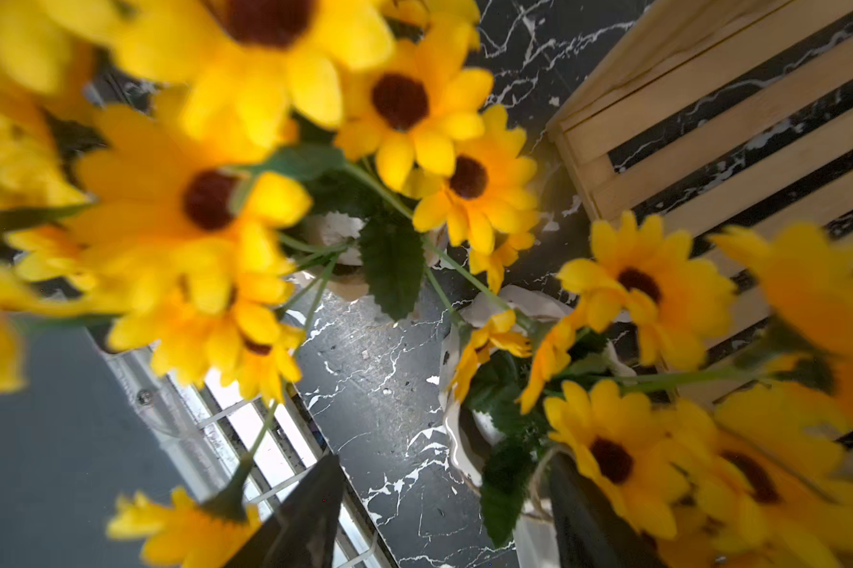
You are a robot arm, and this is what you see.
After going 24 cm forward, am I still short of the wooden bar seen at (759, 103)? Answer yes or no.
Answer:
No.
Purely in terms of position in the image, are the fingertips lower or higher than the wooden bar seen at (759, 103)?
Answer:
Lower.
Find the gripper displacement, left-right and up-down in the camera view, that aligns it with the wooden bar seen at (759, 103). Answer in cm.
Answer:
17.3 cm right; 9.4 cm up.
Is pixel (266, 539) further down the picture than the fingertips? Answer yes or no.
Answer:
Yes.
